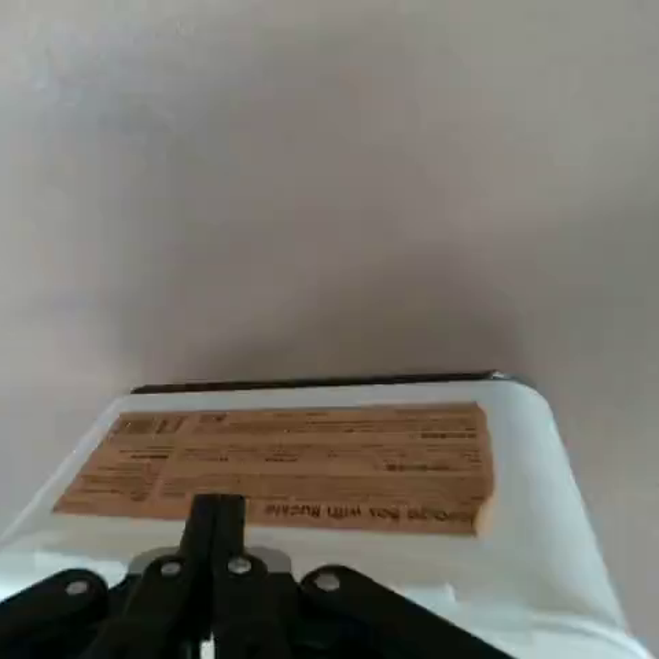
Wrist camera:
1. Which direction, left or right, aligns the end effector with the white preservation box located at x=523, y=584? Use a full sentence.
Measured against the claw, the white preservation box located at x=523, y=584 lies right.
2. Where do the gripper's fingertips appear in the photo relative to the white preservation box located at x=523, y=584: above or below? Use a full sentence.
The gripper's fingertips appear above the white preservation box located at x=523, y=584 in the photo.
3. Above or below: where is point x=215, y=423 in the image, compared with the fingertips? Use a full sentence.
In the image, point x=215, y=423 is above the fingertips.
